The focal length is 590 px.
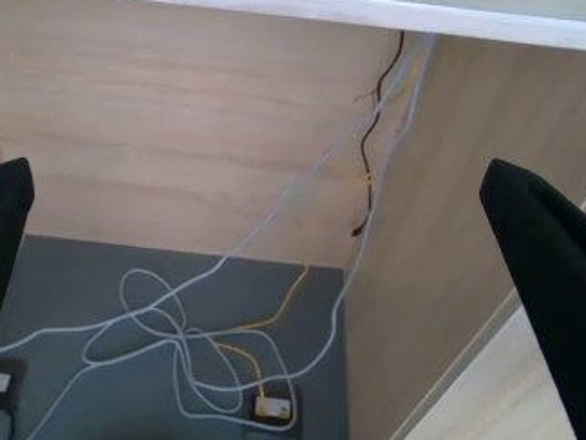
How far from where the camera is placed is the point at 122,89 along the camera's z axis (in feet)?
3.311

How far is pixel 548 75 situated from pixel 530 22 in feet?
0.882

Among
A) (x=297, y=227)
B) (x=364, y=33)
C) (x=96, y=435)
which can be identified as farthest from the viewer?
(x=297, y=227)

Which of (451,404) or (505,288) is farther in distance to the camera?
(451,404)

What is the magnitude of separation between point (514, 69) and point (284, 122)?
45.8 centimetres

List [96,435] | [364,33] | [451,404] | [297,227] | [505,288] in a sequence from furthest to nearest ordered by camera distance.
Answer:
[297,227] → [96,435] → [364,33] → [451,404] → [505,288]

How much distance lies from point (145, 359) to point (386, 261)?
1.693ft

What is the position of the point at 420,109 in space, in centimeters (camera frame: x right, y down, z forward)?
(19.2, -16.8, 95.8)

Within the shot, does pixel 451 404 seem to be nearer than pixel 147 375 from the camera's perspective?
Yes

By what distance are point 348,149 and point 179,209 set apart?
0.378 meters

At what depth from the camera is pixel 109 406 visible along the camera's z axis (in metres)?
1.147

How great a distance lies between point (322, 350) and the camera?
127.2 centimetres

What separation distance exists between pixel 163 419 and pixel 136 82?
0.627 meters

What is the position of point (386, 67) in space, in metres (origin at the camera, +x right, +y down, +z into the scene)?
(0.145, -0.238, 0.978)

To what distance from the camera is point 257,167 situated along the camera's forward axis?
45.46 inches

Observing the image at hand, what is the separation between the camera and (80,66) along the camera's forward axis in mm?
969

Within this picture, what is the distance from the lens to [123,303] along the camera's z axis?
1.263 m

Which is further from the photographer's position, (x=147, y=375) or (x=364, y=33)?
(x=147, y=375)

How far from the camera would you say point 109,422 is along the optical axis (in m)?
1.130

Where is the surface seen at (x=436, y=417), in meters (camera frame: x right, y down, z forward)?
(0.188, 0.262, 0.850)

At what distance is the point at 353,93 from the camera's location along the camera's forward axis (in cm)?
101.6

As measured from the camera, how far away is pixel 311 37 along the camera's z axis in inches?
36.91

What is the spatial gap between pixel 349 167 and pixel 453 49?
328 millimetres
